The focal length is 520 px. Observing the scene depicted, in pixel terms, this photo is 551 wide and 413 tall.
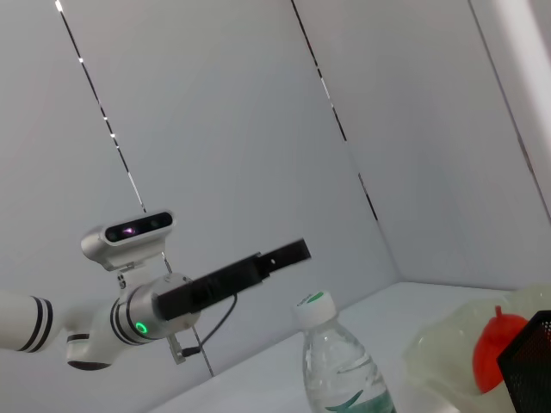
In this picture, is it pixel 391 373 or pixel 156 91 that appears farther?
pixel 156 91

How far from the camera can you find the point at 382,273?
103.7 cm

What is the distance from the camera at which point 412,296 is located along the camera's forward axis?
916 millimetres

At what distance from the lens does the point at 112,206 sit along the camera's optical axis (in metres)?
0.88

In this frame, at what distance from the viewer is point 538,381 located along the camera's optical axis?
32.6 cm

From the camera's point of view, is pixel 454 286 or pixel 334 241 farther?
pixel 334 241

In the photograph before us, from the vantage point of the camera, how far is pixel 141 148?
2.968 feet

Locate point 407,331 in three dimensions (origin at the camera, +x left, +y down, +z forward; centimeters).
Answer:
(-18.5, 18.1, 76.5)

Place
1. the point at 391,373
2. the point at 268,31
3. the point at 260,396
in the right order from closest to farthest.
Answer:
the point at 391,373 → the point at 260,396 → the point at 268,31

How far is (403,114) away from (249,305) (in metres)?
0.43

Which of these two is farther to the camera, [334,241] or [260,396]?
[334,241]

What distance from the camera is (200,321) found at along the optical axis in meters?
0.93

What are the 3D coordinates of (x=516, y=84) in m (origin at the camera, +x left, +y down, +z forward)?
(-0.279, -0.146, 0.625)

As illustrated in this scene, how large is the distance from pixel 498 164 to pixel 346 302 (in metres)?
0.43

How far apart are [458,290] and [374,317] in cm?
14.5

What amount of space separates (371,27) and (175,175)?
1.346 ft

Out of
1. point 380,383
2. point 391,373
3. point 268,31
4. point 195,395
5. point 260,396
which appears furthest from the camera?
point 268,31

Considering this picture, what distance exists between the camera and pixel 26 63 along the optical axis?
2.795 feet

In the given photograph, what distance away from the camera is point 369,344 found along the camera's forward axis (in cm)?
77.3

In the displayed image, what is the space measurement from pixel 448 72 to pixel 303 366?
48.6cm

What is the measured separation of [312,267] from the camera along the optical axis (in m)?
0.99

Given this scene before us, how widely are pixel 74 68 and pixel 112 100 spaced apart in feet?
0.25

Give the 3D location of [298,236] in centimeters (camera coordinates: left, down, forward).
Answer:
(-3.2, 5.4, 98.7)
